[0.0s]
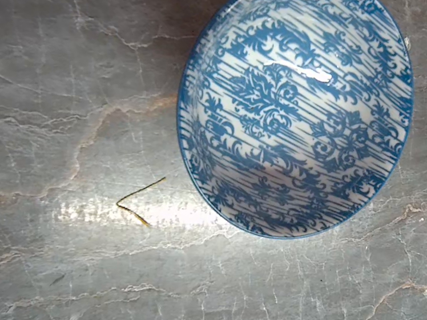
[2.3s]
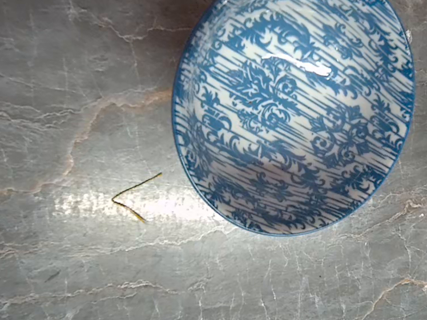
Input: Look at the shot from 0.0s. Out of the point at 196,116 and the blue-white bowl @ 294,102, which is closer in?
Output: point at 196,116
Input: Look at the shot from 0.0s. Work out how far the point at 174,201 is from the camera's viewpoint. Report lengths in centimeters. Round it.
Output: 23
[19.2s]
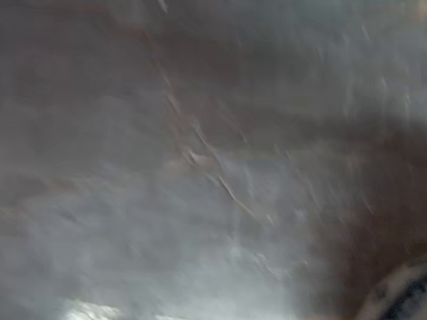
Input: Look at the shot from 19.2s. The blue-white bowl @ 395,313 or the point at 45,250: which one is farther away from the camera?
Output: point at 45,250
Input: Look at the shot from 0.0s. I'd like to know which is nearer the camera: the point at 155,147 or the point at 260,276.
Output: point at 155,147
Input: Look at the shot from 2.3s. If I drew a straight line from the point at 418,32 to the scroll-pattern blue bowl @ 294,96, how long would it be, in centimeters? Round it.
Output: 10
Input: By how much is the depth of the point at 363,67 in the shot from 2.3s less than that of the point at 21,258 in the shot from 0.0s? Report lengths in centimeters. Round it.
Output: 3
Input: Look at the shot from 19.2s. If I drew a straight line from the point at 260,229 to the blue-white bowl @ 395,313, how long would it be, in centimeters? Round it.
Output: 8
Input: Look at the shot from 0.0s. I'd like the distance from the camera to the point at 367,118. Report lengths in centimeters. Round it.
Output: 20
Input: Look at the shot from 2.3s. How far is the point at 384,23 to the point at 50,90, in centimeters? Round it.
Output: 16
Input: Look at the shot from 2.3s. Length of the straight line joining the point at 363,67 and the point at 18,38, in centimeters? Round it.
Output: 17
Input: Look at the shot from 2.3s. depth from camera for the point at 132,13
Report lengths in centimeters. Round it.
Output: 20
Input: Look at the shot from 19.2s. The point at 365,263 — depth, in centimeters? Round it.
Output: 20
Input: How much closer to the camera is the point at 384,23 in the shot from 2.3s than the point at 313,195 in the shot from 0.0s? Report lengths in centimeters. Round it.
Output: 4
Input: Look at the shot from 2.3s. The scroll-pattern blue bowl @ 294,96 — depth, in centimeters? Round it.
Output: 22
